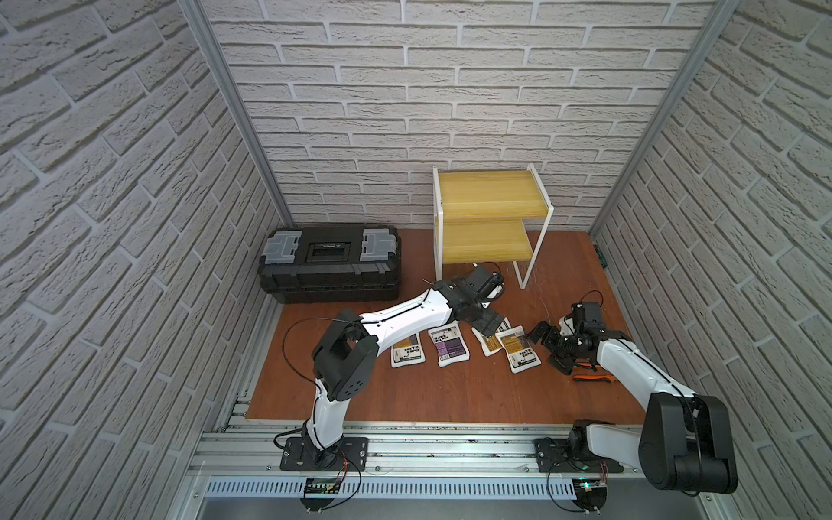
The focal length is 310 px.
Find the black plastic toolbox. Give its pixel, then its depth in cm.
(297, 264), 90.4 cm
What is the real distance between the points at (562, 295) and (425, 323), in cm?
66.2
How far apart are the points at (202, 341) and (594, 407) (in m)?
1.016
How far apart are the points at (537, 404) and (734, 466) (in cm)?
45.6
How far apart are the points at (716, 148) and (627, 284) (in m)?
0.470
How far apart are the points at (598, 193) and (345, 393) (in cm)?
108.2
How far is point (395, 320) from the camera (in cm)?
53.7
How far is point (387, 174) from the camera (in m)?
1.073
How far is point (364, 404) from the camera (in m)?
0.834
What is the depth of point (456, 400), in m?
0.844
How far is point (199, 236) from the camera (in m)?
0.750
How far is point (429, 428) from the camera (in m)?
0.825
